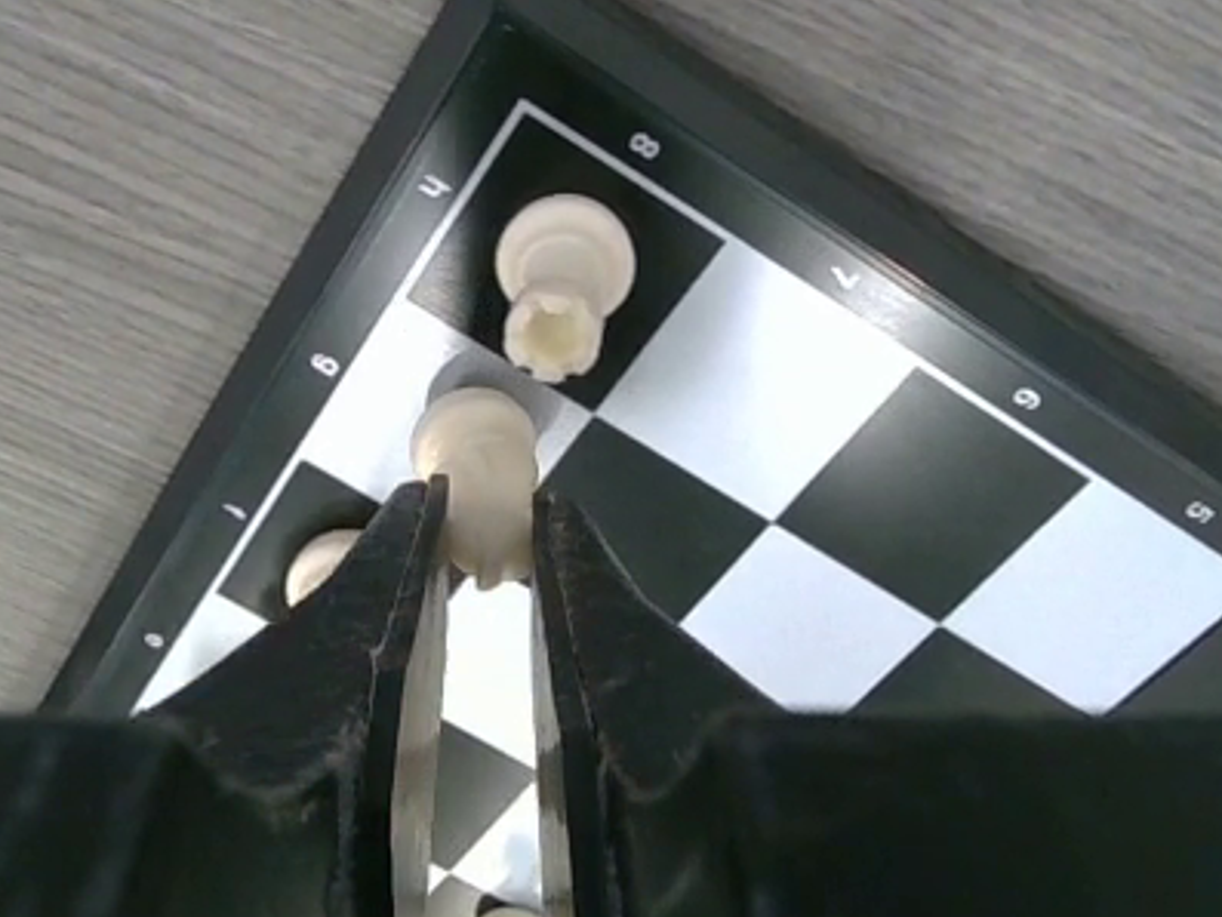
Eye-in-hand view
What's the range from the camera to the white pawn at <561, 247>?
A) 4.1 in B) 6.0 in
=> B) 6.0 in
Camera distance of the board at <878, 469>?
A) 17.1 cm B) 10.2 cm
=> A) 17.1 cm
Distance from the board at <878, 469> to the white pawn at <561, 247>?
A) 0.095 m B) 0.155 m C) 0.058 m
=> C) 0.058 m
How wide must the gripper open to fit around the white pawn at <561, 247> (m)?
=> 0.016 m.
